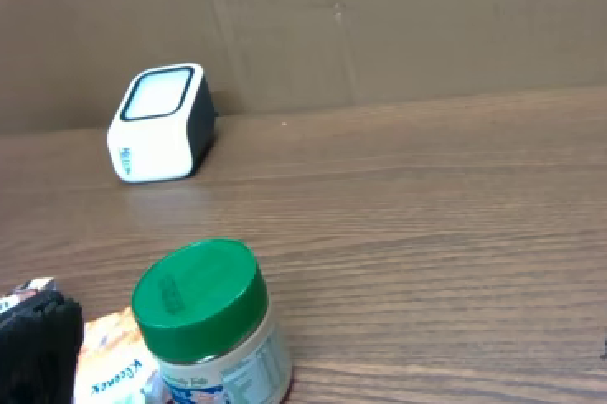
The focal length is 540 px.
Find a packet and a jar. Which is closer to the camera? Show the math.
Packet: pixel (119, 385), depth ~ 29.2 cm
Jar: pixel (203, 314), depth ~ 25.0 cm
Depths: 25.0 < 29.2
Closer: jar
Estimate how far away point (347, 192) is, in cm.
48.0
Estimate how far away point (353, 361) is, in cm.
31.2
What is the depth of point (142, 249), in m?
0.457
